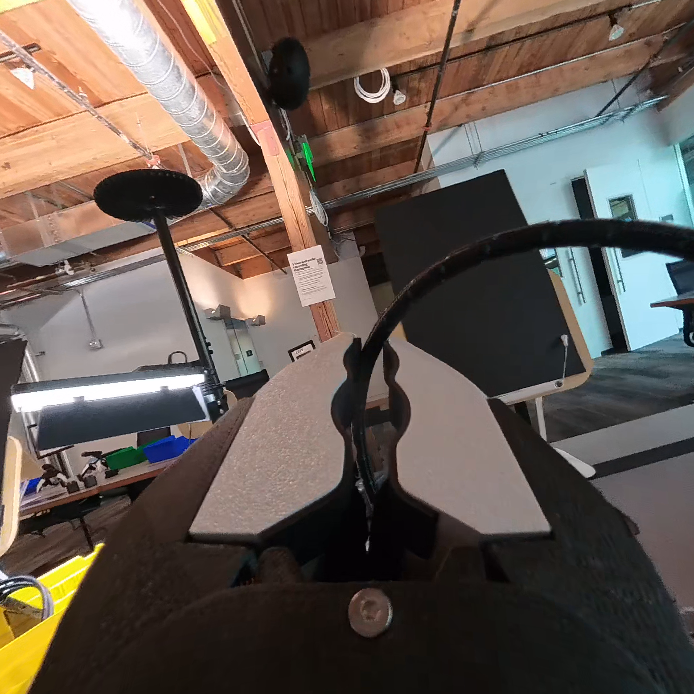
> the depth at the surface at (27, 374) in feet?
16.5 ft
> Taking depth into account, what's the distance between the surface at (576, 45) and the white wall near (131, 308) in feet?
20.0 ft
> How far off is the lit lamp panel near (108, 389) from whoever took this picture in feet?
2.1 ft
> camera to the wooden beam ceiling near (409, 30) distance pls
Measure in feet.
9.6 ft
> Camera distance of the white wall near (131, 308) in feet?
16.8 ft
> By what amount is the surface at (616, 28) deeper than the surface at (256, 12) in feet?
2.3 ft
> What's the camera-distance offset of the surface at (657, 326) beyond the silver duct near (140, 58) in feet?
8.2 ft
> what's the real distance the silver duct near (140, 58) to the timber post near (292, 201)
Measure in feet.
4.1 ft
